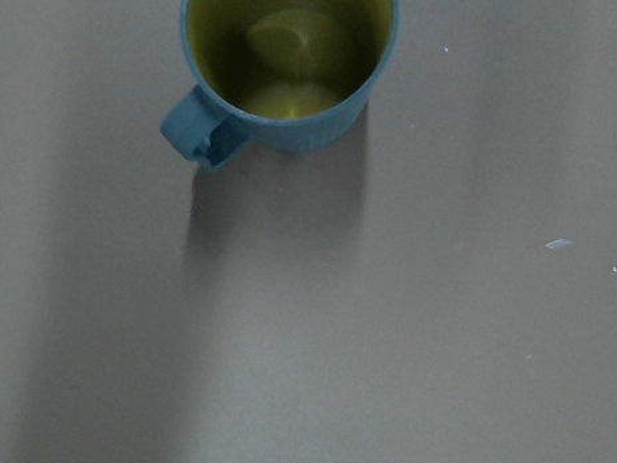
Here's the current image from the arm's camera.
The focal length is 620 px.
Q: Can you tell how far the spot at pixel (x=244, y=283) is from the camera? Tell me briefly.
A: Depth: 33.0cm.
Q: How far is the spot at pixel (x=514, y=78) from me, looking through this camera? Tell me briefly.
A: About 33.2cm.
Q: Checking: how far is the spot at pixel (x=439, y=113) from my camera right now? Tell me briefly.
A: It's roughly 33.1cm from the lens.
Q: From the camera, how far is the spot at pixel (x=28, y=24)? Tell me briefly.
A: Roughly 33.9cm from the viewpoint.
Q: What depth does the camera see the spot at pixel (x=517, y=14) at? Tell me briefly.
A: Its depth is about 33.4cm.
Q: Calculate the distance from the spot at pixel (x=382, y=112) to the spot at pixel (x=517, y=14). Tell me briefly.
A: ~8.6cm
Q: Could you estimate how far the spot at pixel (x=382, y=112) is from the camera? Tell me briefly.
A: Maybe 33.2cm.
Q: So is the spot at pixel (x=431, y=261) further from the camera than 50cm, would you say? Answer yes or no.
A: No
